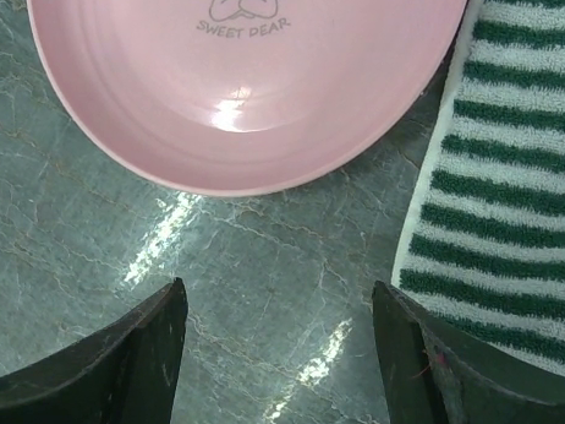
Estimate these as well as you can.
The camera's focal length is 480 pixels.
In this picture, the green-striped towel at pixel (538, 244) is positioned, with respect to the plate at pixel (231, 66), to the right.
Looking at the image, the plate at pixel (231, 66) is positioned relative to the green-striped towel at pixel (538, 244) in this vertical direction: up.
